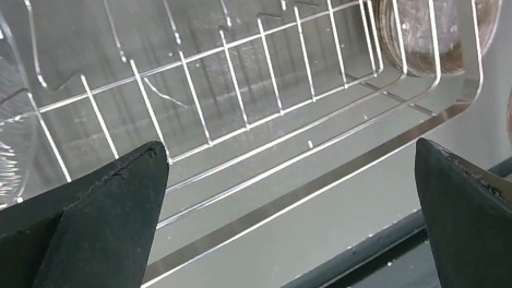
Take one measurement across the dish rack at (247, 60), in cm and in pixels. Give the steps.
Real size: about 29.6 cm
Endpoints: (22, 60), (480, 60)
Apparent size = 480 - 22 = 458 px
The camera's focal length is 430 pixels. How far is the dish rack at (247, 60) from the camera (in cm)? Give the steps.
Distance from the camera = focal length * real size / apparent size = 430 * 29.6 / 458 = 27.8 cm
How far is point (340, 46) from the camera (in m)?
0.37
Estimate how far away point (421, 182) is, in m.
0.14
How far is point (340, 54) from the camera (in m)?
0.36
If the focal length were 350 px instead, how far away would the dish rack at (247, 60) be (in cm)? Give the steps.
Distance from the camera = focal length * real size / apparent size = 350 * 29.6 / 458 = 22.6 cm
